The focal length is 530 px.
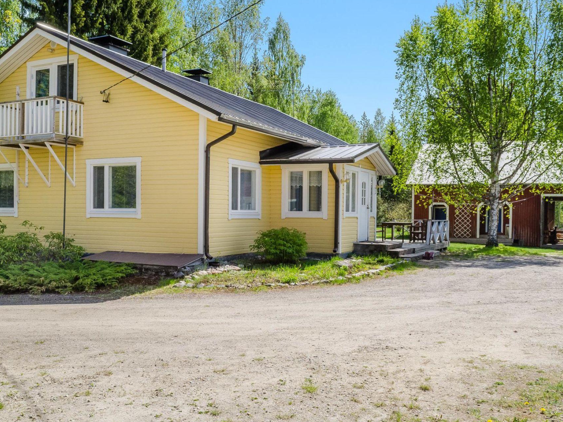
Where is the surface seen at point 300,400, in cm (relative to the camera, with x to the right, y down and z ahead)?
(16, 155, 432)

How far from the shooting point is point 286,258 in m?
13.5

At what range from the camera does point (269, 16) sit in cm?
3513

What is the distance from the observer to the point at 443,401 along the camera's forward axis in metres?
4.35

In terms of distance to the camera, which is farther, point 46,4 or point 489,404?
point 46,4

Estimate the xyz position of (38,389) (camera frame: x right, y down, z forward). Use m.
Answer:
(-2.08, 1.53, 4.48)

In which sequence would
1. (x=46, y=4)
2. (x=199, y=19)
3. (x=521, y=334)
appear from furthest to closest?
(x=199, y=19) → (x=46, y=4) → (x=521, y=334)

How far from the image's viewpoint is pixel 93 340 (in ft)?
20.5

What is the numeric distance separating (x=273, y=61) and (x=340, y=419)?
34.3 meters

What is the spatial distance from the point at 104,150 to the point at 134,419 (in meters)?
10.8

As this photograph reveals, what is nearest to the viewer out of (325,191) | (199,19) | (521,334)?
(521,334)

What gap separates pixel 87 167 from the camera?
45.2 feet

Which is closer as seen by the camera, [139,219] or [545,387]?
[545,387]

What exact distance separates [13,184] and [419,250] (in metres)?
12.5

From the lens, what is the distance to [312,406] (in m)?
4.20

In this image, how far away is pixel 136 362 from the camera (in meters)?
5.29

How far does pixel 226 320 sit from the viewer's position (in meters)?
7.54

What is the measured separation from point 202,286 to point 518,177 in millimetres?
17205

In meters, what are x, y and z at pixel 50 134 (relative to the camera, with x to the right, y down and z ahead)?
(-5.74, -1.90, 13.15)

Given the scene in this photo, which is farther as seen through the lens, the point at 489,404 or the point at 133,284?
the point at 133,284

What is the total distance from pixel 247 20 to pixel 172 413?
1273 inches

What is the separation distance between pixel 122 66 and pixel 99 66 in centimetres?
123

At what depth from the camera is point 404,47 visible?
72.5ft
